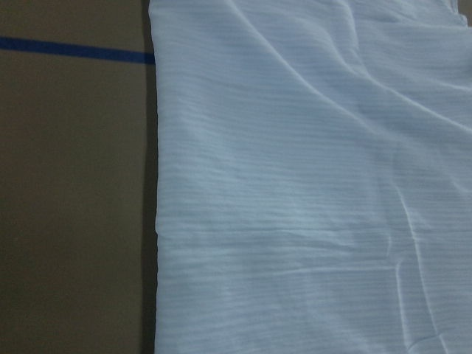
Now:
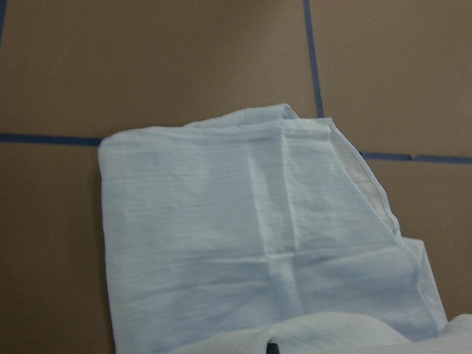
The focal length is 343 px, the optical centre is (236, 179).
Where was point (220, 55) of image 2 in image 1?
out of view
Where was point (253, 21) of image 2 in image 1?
out of view
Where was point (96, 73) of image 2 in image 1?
out of view
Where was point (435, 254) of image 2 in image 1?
out of view
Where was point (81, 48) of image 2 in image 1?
out of view
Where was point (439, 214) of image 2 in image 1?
out of view
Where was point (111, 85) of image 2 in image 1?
out of view
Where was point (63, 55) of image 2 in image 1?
out of view
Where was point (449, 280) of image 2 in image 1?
out of view
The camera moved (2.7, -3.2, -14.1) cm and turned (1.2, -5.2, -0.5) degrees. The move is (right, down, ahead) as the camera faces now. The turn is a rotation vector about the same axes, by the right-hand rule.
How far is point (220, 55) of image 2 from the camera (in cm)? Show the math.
Match in image 1: out of view, so can't triangulate
Depth: about 43.1 cm
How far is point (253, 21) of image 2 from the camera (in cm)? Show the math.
Match in image 1: out of view, so can't triangulate
Depth: about 46.2 cm
